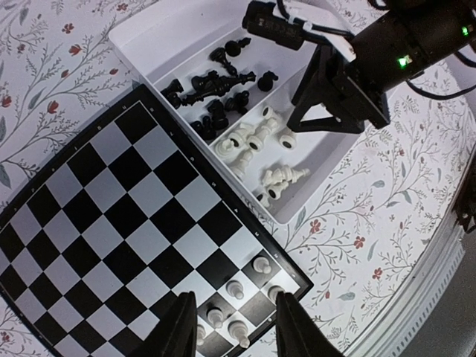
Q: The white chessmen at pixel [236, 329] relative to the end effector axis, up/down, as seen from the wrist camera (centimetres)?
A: Down by 14.8 cm
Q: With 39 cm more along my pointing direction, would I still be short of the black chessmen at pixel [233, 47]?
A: No
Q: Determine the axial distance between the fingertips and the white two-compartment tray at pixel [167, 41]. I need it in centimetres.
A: Roughly 23.3 cm
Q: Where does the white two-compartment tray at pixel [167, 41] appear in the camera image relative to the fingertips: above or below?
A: Above
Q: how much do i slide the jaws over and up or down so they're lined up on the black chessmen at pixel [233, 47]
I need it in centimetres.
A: Left by 0.4 cm; up by 10.4 cm
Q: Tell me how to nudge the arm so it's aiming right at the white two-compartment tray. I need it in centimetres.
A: Left by 7.9 cm; up by 11.5 cm
